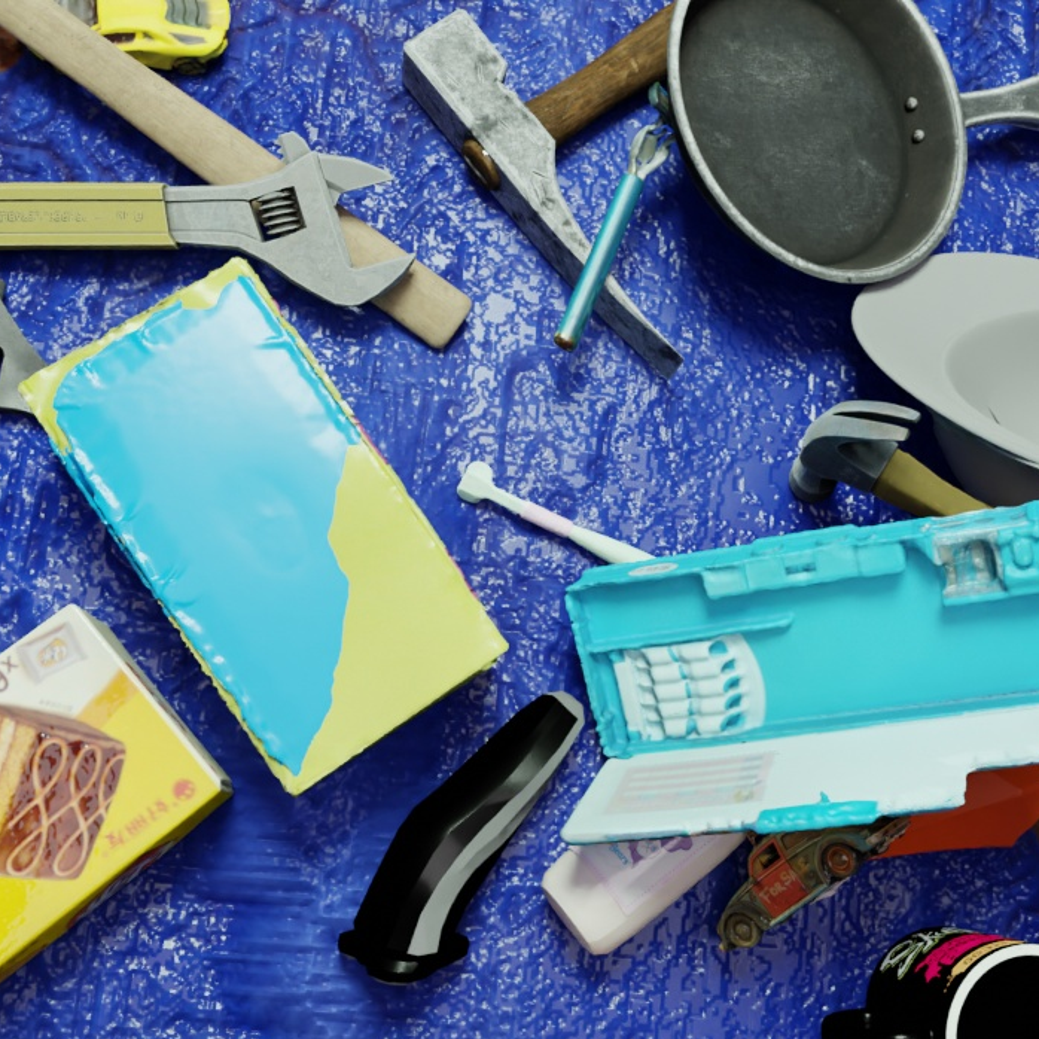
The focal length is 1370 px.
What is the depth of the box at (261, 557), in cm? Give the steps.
Endpoints: (122, 323), (398, 727)
Actual size: about 22.6 cm
Apparent size = sqrt((398 - 122)^2 + (727 - 323)^2) = 489 px
Distance from the camera = focal length * actual size / apparent size = 1370 * 22.6 / 489 = 63.3 cm
